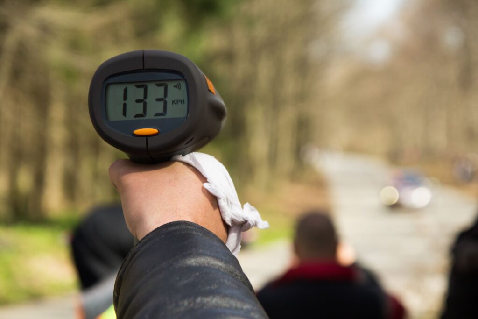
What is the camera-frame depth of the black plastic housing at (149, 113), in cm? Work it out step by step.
Edge pixels: (88, 107), (226, 107)
Physical span across the line of sight ≈ 25.6 cm
Apparent span = 226 − 88 = 138 px
Focal length ≈ 640 px
Distance from the camera = focal length × physical span / apparent span = 640 × 25.6 / 138 = 118.7 cm
